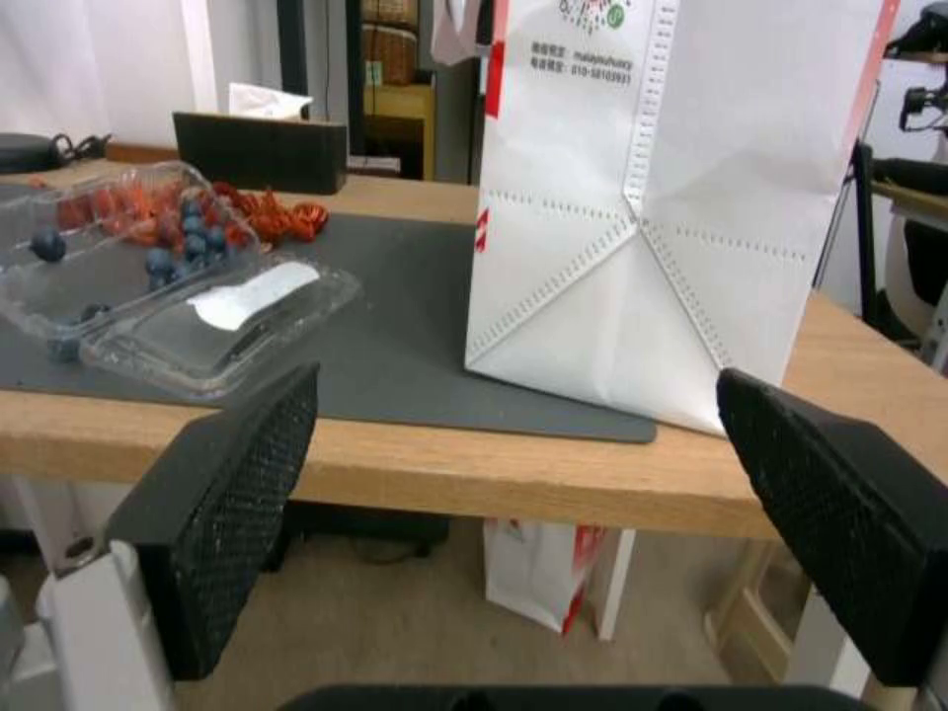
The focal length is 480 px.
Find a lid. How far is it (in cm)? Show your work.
Pixel: (237, 315)
Endpoints: (132, 376), (345, 272)
Size in the image = √((345 − 132)² + (376 − 272)²) = 237 px
True size ≈ 20.3 cm
Distance = focal length × true size ÷ size in the image = 480 × 20.3 ÷ 237 = 41.1 cm
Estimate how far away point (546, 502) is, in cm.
28.2
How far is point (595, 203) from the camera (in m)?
0.294
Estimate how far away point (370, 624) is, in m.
1.132
